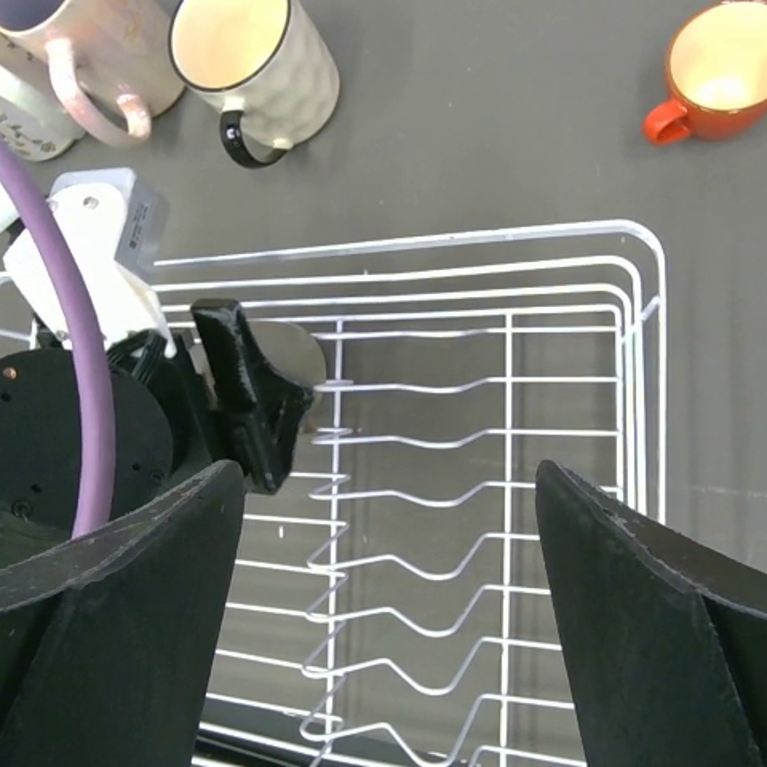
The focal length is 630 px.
1. Swinging the camera to the right, is the handle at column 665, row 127 lost from view later or earlier than the middle of the current shot?
later
2. Which side of the frame should the arm head for if it wants to avoid the handle: left or right?
left
